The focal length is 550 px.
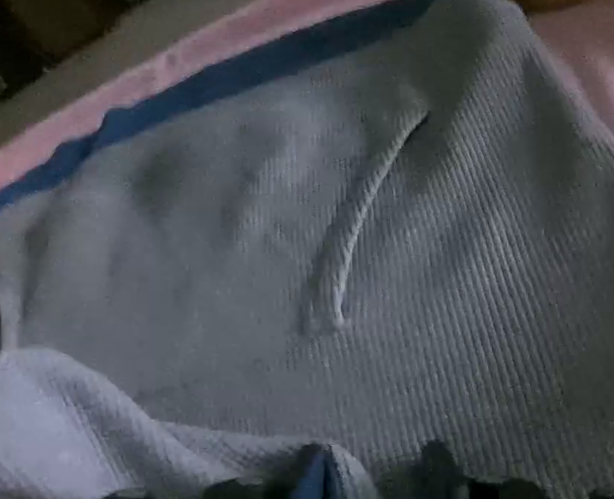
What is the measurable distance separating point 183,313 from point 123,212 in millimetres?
100

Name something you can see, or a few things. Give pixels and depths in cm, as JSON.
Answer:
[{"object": "grey garment", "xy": [442, 228], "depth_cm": 19.6}]

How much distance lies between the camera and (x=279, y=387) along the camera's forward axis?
7.27 inches

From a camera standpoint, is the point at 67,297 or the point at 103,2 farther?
the point at 103,2

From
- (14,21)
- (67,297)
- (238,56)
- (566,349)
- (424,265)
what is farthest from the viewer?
(14,21)

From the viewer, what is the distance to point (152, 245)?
26.8 cm

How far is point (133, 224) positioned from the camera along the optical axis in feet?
0.945

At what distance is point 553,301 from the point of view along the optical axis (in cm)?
15.8

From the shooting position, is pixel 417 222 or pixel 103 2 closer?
pixel 417 222

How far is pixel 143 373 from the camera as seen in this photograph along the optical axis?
21.8 cm

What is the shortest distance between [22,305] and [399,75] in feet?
0.809

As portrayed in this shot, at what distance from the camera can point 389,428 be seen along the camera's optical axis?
0.520ft

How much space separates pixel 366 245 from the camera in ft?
0.678

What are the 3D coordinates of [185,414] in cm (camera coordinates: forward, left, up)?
(19.6, 4.7, -6.0)

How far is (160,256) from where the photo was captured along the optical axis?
0.851 feet

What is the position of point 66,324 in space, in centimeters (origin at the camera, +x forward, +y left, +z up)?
(26.4, 12.6, -3.5)

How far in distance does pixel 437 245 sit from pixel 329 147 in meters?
0.083

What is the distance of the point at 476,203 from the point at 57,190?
290 millimetres
